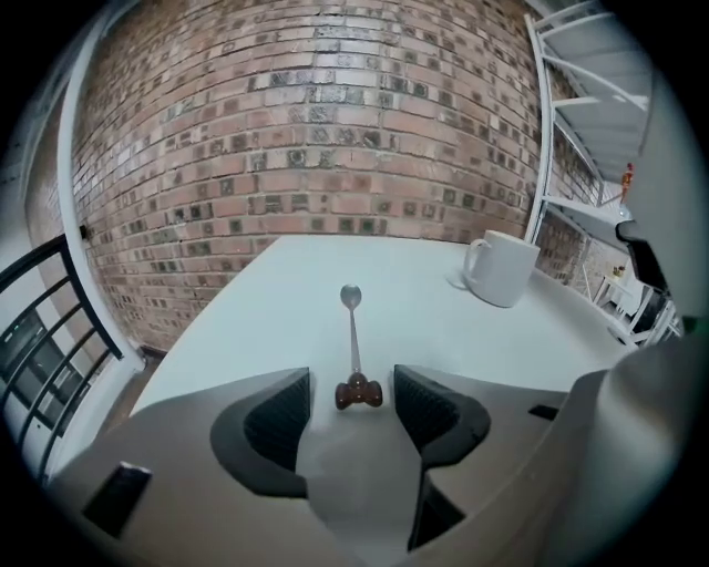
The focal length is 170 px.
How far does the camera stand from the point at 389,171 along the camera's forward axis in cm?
41.0

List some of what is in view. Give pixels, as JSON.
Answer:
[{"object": "cup", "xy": [505, 266]}]

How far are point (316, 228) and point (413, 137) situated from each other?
15.13 inches

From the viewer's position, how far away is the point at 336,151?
375 millimetres

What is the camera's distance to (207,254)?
1.510ft

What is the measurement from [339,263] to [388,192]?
0.280 meters

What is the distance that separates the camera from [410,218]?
1.580 ft

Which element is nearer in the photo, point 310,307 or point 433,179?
point 310,307

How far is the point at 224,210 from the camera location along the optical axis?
408mm

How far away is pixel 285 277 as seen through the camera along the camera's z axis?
25.5cm

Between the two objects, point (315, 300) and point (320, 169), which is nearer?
point (315, 300)

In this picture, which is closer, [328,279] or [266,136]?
[328,279]

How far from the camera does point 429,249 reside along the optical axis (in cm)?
43.1

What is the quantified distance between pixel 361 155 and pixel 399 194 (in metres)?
0.151

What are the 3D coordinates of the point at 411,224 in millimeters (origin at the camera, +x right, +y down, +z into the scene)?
(176, -176, 490)

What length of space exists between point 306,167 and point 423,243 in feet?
1.306

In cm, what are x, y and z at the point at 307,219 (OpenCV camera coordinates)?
(-13.7, -17.6, 45.6)

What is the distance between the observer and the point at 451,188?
442mm
